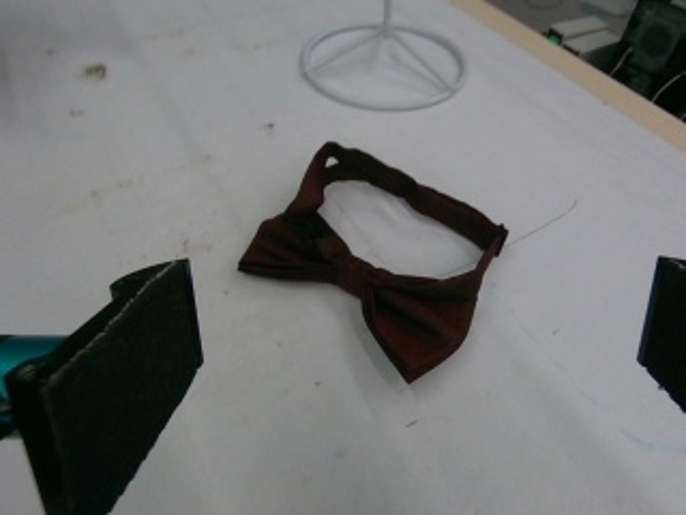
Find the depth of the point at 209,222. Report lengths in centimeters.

approximately 27.2 centimeters

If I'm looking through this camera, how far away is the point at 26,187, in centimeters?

approximately 29.0 centimeters

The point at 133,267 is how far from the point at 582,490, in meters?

approximately 0.235 meters

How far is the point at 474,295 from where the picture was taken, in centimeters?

approximately 21.9 centimeters

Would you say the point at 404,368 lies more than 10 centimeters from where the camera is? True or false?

true

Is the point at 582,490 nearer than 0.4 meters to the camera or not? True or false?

true

